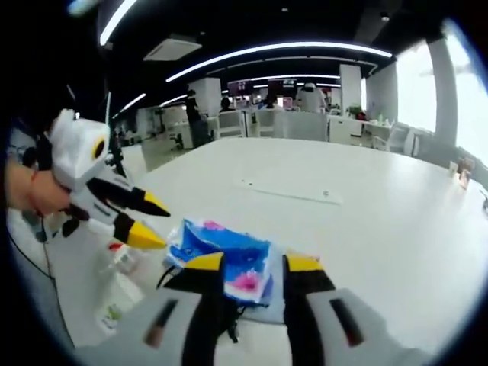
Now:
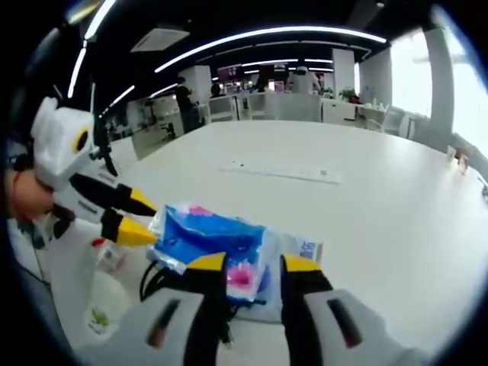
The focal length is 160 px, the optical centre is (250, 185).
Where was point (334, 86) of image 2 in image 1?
[341, 102]
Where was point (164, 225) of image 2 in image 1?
[182, 236]
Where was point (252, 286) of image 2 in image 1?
[258, 291]
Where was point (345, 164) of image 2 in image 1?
[346, 185]
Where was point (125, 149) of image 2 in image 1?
[135, 157]
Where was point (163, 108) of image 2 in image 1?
[172, 118]
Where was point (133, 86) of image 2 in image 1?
[144, 94]
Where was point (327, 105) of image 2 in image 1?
[334, 122]
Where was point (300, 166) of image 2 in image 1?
[304, 187]
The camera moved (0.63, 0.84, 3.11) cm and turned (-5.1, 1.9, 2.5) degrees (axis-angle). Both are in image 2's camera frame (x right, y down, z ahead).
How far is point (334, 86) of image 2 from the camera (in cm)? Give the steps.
Same point in image 1: (341, 102)
Lens distortion: too large to triangulate
Depth ≈ 386.9 cm
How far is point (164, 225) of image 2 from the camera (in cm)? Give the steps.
Same point in image 1: (182, 236)
Lens distortion: too large to triangulate
Depth ≈ 17.2 cm
